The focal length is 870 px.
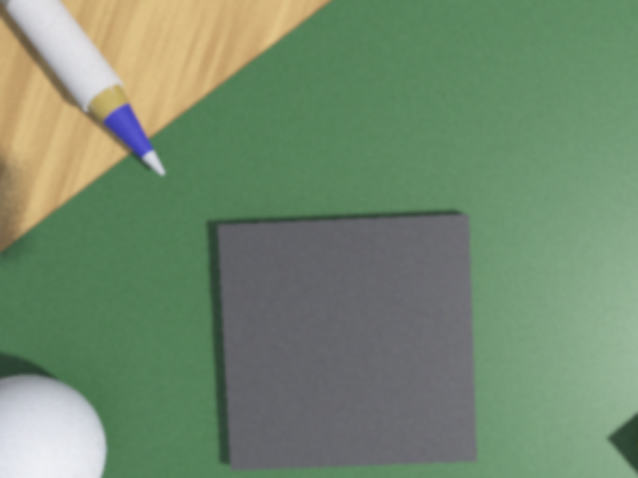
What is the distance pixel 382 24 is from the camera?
31.4 centimetres

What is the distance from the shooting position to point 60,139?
1.055 ft

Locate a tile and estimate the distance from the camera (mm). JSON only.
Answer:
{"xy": [348, 343], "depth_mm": 311}

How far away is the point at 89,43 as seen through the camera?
0.308 m

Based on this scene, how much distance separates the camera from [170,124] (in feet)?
1.045

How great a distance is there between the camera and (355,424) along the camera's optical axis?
1.021ft

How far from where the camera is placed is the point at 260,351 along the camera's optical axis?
31.2cm

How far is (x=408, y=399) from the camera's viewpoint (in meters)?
0.310

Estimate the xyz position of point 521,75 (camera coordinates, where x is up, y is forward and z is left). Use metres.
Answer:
(0.059, 0.312, -0.073)

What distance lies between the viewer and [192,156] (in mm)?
318

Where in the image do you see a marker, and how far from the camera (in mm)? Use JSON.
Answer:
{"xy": [72, 55], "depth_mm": 303}

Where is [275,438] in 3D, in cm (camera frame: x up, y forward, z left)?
(-7.2, 31.3, 1.6)
